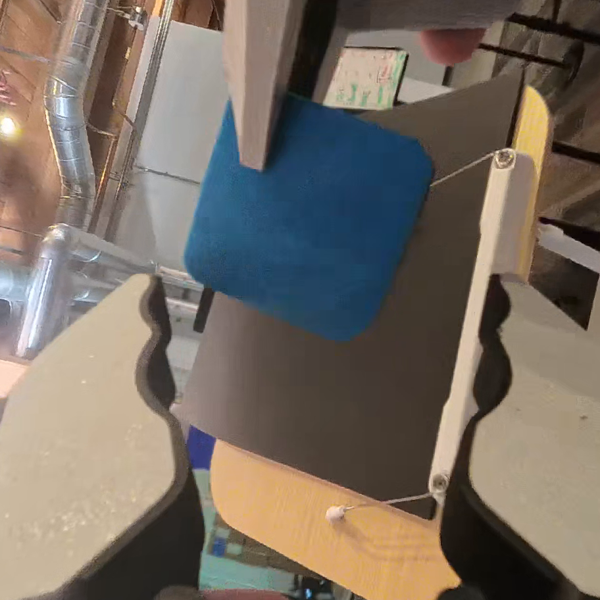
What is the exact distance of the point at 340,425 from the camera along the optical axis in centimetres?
35.0

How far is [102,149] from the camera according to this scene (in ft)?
13.066

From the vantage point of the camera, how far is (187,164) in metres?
4.752

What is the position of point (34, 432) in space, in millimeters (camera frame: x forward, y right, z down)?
(81, -40, 20)

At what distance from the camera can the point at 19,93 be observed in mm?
3927

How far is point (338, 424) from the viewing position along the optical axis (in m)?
0.352

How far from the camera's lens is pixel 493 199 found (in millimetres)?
304

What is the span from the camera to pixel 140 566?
67 millimetres

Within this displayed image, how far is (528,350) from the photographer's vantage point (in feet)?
0.311

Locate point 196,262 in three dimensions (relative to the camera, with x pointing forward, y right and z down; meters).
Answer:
(0.134, -0.026, -0.009)

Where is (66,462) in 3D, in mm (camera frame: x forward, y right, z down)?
(76, -33, 23)

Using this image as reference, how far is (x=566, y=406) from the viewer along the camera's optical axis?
8.2 centimetres
